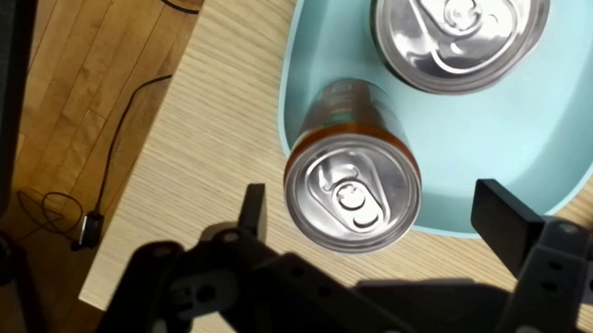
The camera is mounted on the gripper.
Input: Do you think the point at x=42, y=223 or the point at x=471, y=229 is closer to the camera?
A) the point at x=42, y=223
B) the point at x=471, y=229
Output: B
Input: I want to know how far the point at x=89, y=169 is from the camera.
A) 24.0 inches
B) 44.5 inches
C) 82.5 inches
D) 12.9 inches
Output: B
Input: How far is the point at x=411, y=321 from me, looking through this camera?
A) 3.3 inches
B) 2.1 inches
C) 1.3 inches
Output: A
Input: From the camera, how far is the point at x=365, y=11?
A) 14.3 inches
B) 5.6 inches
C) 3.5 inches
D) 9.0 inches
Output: D
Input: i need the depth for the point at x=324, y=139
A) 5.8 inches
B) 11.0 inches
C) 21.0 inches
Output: A
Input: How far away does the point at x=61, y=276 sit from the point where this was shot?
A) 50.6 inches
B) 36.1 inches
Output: A
